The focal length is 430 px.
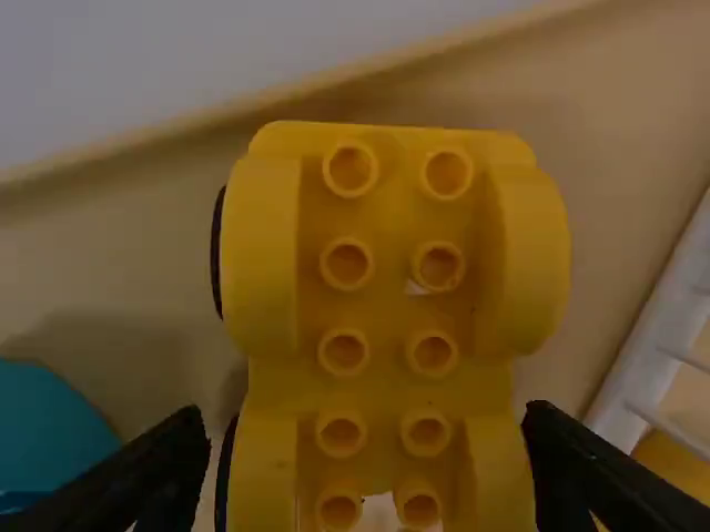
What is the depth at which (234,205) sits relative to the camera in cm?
6.1

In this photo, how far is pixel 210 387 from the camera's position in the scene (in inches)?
3.91

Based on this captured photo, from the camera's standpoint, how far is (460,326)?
0.241ft

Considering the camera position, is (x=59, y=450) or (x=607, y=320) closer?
(x=59, y=450)

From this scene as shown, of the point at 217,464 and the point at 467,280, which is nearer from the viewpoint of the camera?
the point at 467,280

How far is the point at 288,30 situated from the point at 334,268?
0.055m

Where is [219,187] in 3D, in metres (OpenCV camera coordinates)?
(-0.031, -0.017, 0.091)

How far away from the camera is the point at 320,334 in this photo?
0.236 ft

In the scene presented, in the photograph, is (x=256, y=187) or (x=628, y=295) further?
(x=628, y=295)

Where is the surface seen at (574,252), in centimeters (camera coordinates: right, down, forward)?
(4.9, -0.4, 10.0)

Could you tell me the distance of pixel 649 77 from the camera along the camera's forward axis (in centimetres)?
9.4

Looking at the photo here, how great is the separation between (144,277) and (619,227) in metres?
0.108

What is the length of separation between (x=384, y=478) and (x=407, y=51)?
0.273 feet

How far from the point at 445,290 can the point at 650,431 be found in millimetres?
85

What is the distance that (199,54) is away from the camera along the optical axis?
3.51 inches

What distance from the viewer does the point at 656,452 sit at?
0.361 feet

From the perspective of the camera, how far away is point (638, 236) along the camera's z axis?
0.101m

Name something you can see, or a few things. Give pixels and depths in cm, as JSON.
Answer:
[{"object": "blue block", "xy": [44, 433], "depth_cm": 8.5}]
